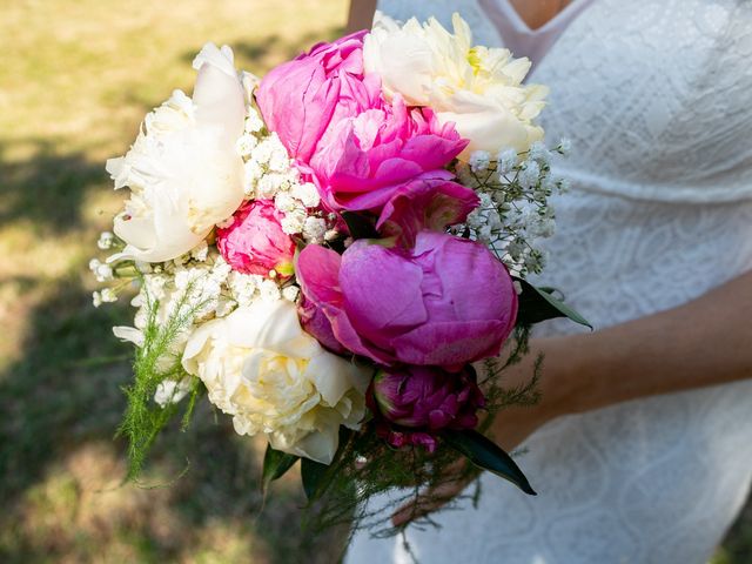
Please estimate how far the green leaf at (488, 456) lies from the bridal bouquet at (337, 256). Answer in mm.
131
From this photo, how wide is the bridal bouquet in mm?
227
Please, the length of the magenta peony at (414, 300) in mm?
99
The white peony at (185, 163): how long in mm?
114
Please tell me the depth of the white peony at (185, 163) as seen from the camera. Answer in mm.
613
